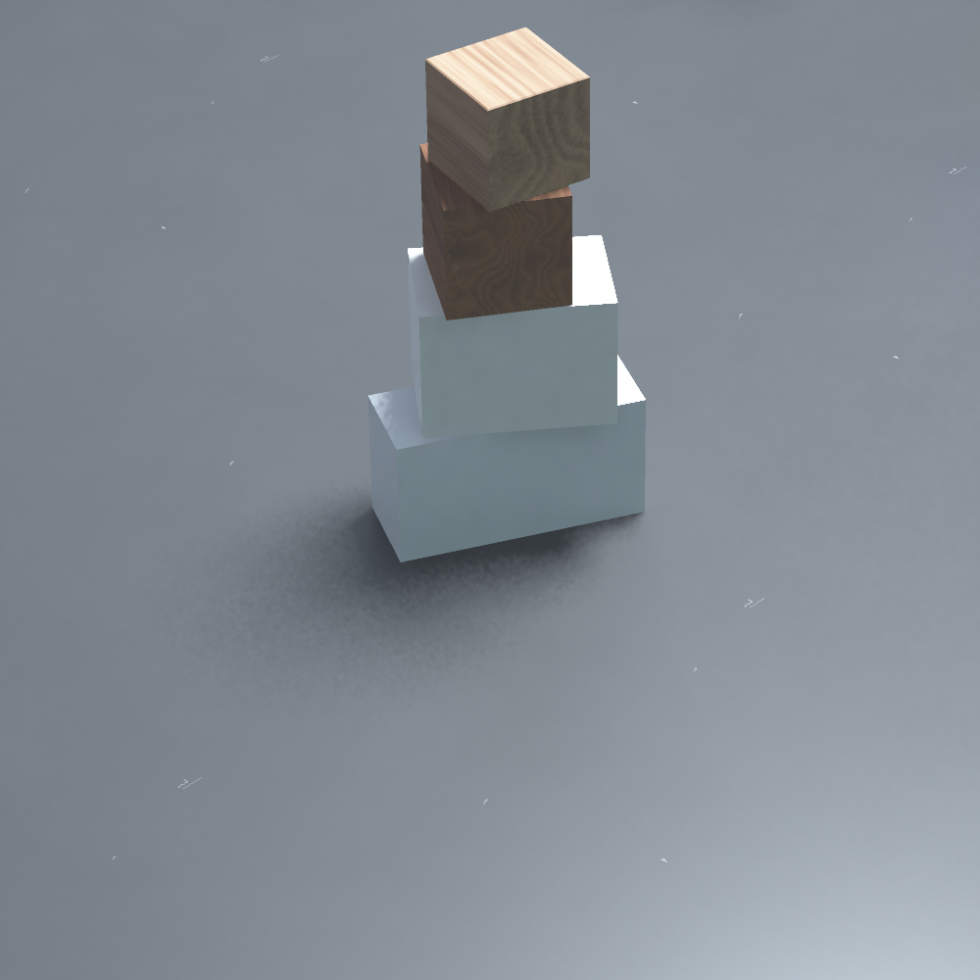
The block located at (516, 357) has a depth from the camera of 4 feet.
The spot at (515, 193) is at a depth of 4 feet.
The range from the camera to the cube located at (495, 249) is 4 feet.
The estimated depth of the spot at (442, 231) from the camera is 4 feet.
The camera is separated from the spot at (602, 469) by 5 feet.
